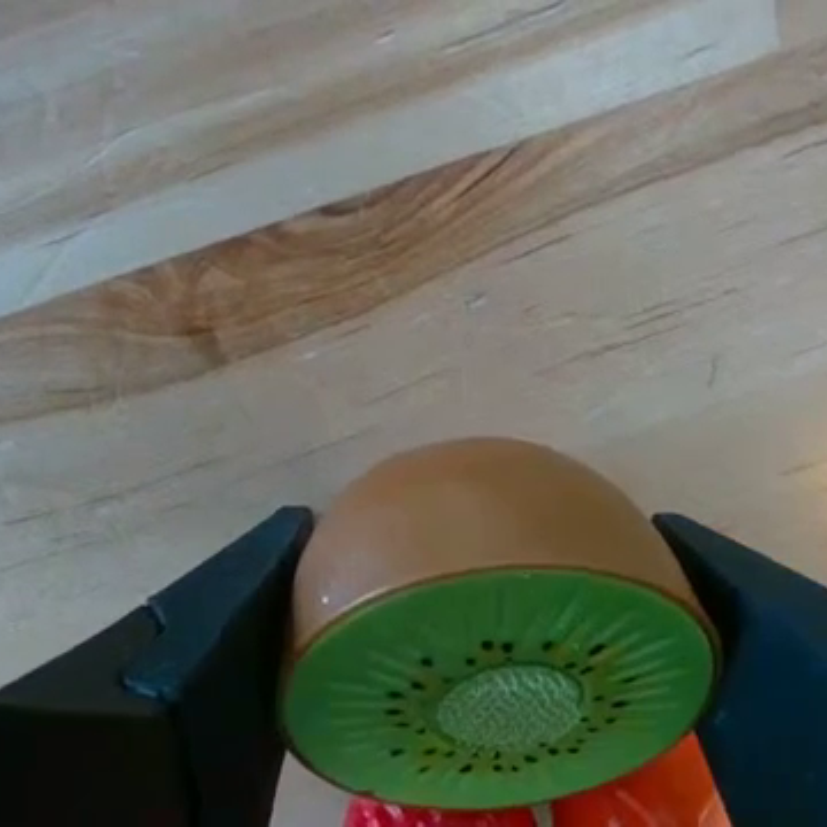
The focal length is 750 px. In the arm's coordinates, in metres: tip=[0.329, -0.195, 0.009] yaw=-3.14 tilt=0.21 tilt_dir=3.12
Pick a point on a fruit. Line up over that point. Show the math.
Fruit: pixel (504, 669)
Spot straight below the gripper: (477, 548)
Offset right in the picture ≈ -0.007 m, ignoring height (the point only appears right of the landing spot because of the viewpoint)
Offset up in the picture ≈ 0.004 m
Picture right, in the arm's axes = (cos(yaw), sin(yaw)) = (cos(-3.14), sin(-3.14)) = (-1.000, -0.002)
Picture up, in the arm's axes = (-sin(yaw), cos(yaw)) = (0.002, -1.000)
Move = offset right × picture right + offset up × picture up = -0.007 × (-1.000, -0.002) + 0.004 × (0.002, -1.000) = (0.007, -0.004) m
Target = tip + move = (0.329, -0.195) + (0.007, -0.004) = (0.336, -0.199) m
Distance to move = √(0.007² + (-0.004)²) = 0.008 m
Lined up already (within 0.02 m)? 0.008 < 0.02, so yes
